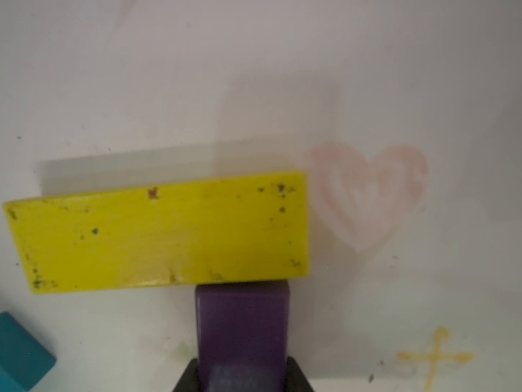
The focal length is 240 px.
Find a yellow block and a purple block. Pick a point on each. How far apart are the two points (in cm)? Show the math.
Yellow block: at (222, 230), depth ≈ 7.1 cm
Purple block: at (241, 310), depth ≈ 7.6 cm
Offset in the image plane ≈ 2.4 cm
Depth offset = 7.6 − 7.1 = 0.5 cm
Straight-line distance = √(offset in the image plane² + depth offset²) = √(2.4² + 0.5²) = 2.5 cm
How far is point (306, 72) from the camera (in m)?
0.071
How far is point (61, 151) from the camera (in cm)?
8.2
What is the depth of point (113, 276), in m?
0.077
